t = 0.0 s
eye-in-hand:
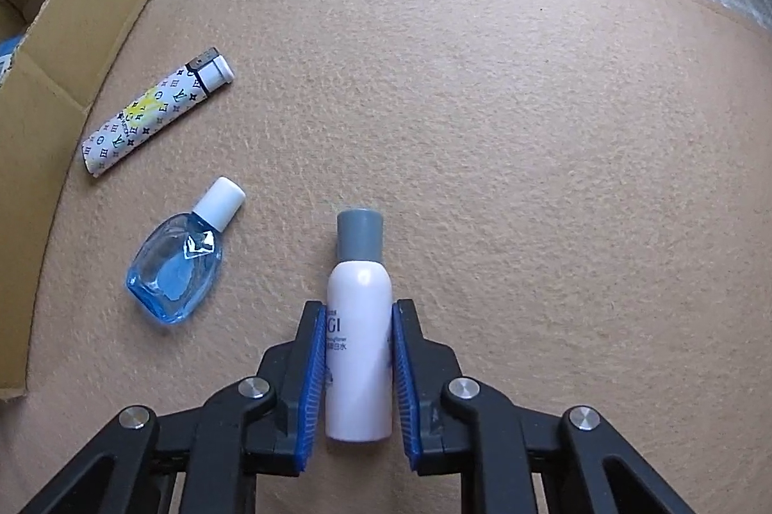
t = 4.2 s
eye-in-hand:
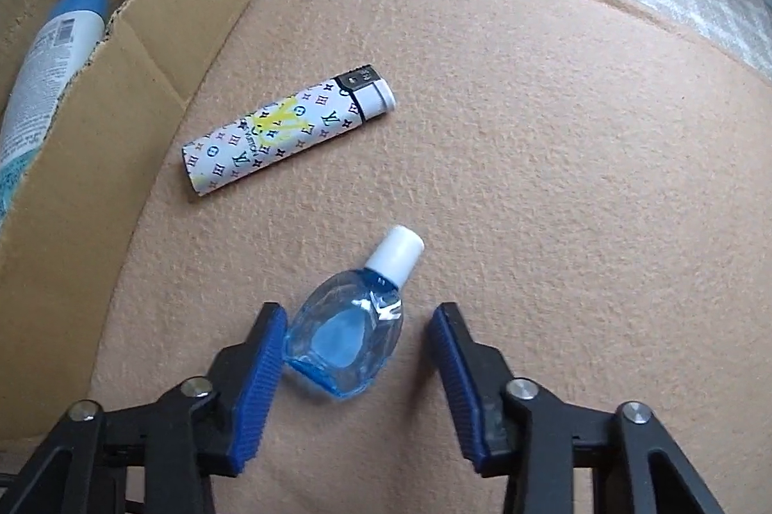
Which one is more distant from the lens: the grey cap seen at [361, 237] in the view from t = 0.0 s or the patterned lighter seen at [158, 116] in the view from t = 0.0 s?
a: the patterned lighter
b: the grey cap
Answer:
a
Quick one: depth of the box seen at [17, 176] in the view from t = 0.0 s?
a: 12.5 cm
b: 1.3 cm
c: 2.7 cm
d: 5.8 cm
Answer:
a
